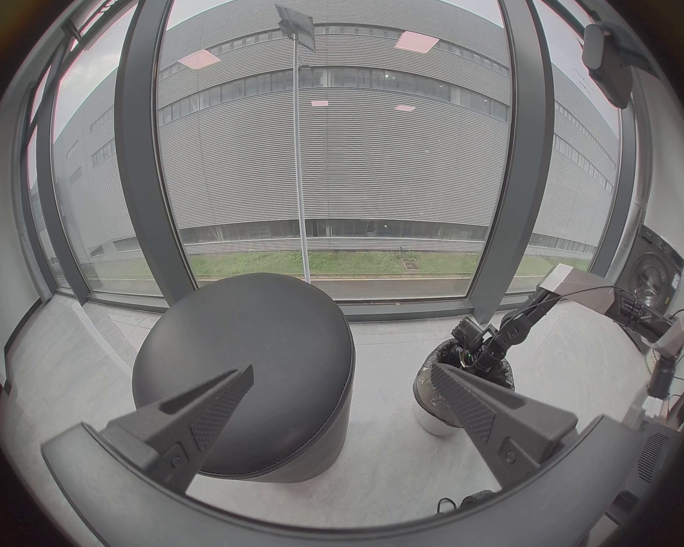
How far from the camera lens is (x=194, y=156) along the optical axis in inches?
18.77

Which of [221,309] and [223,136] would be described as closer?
[221,309]

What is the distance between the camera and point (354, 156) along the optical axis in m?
0.54

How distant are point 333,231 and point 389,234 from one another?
0.21 m

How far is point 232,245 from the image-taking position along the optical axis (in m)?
0.67

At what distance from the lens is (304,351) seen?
0.19m

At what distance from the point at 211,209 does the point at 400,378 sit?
2.956 ft

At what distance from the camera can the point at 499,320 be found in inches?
30.88

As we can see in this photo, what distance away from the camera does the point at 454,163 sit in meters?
0.55

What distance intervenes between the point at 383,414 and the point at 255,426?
49.7 cm

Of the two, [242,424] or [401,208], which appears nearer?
[242,424]

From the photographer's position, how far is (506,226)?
59.4 centimetres

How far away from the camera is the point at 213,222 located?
0.61 metres

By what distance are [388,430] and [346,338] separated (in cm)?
45.2

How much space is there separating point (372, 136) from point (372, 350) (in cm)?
73.6

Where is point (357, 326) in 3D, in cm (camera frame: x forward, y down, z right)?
(77.0, 22.0, 6.4)

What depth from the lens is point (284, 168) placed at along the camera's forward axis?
0.54 m

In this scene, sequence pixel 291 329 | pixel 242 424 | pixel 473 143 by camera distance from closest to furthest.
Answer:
pixel 242 424 < pixel 291 329 < pixel 473 143

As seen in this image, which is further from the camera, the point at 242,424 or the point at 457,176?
the point at 457,176

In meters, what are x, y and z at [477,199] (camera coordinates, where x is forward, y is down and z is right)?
(0.615, -0.291, 0.531)

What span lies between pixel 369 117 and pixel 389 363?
82.1 centimetres

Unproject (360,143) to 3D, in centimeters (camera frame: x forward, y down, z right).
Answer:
(52.1, -40.8, 5.8)

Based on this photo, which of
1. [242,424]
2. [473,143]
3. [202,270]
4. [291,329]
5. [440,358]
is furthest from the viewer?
[202,270]
